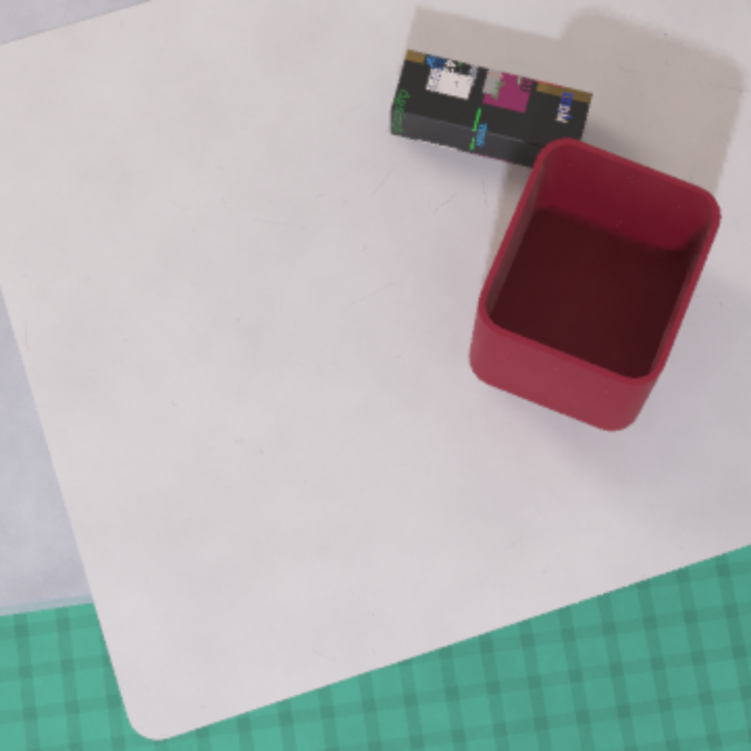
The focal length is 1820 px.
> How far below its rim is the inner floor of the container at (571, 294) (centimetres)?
8.6
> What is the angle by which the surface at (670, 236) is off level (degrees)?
90
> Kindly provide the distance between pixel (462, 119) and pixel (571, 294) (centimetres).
11.3
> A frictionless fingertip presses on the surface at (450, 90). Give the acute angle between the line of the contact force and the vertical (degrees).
0
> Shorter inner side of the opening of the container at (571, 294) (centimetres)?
9.2
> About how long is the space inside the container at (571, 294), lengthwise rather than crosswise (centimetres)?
10.6
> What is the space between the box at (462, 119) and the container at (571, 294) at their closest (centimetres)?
1.7
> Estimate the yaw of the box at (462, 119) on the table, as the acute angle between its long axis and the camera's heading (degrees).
76
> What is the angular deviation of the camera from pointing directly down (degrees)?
17
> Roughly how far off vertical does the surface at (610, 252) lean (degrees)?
90
